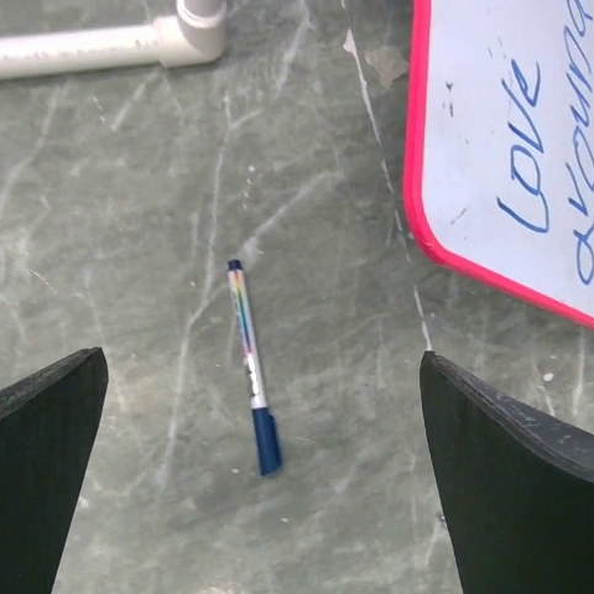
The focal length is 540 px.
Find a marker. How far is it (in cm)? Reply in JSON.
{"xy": [269, 457], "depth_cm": 34.3}
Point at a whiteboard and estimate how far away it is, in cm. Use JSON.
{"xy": [531, 186], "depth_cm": 26.7}
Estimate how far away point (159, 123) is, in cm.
38.4
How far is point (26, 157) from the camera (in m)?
0.364
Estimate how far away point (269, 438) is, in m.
0.345
